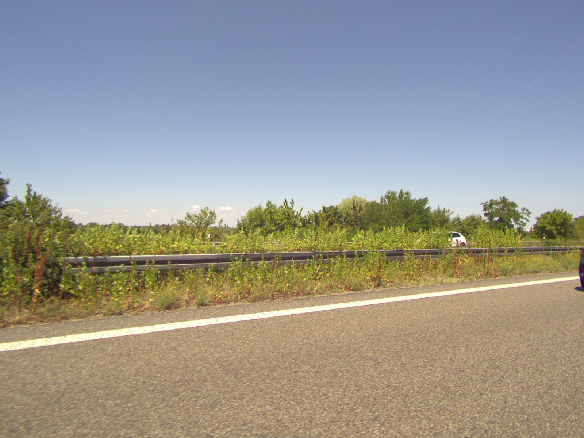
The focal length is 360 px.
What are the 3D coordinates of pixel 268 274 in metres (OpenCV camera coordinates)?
(-0.53, 1.21, 8.08)

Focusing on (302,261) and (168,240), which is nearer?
(168,240)

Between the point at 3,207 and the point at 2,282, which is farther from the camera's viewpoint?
the point at 3,207

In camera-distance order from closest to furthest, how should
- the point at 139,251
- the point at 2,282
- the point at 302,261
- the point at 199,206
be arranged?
1. the point at 2,282
2. the point at 139,251
3. the point at 302,261
4. the point at 199,206

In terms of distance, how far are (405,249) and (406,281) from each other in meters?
1.72

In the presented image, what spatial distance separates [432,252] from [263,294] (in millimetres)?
7408

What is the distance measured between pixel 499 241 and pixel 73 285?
48.6 ft

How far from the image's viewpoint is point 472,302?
23.9 ft

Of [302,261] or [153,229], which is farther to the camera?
[302,261]

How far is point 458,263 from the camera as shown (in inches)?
497

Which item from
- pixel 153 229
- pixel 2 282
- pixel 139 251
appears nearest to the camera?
pixel 2 282

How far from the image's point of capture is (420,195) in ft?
173

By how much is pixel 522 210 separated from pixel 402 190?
2439 centimetres

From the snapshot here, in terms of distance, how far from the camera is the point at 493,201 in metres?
62.2

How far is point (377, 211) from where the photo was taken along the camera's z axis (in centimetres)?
4293

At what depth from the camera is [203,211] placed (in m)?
35.9

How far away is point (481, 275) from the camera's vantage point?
11194mm

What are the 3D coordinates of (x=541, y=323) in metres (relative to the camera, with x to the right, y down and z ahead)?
(3.91, 1.58, 5.85)

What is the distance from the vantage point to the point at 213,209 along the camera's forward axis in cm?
3632

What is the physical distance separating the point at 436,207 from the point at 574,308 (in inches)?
1848

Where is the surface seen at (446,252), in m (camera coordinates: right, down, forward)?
(4.86, 1.02, 11.59)

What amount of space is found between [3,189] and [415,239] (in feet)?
97.2

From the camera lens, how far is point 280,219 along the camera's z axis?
1522 inches
